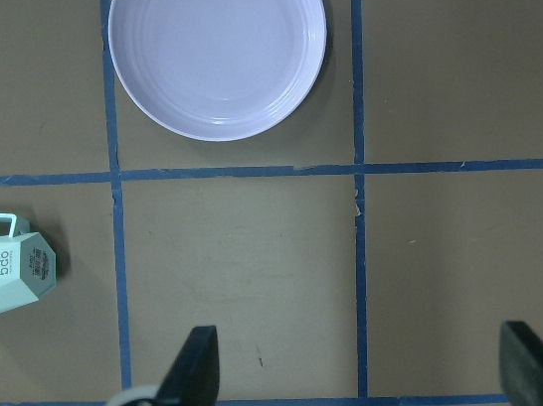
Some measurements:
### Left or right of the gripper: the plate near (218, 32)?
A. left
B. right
A

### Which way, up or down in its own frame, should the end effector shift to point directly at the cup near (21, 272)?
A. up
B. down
B

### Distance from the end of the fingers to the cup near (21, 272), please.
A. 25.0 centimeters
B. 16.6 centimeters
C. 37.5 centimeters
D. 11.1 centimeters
C

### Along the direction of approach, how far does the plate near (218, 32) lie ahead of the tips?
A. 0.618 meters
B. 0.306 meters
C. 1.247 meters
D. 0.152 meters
B

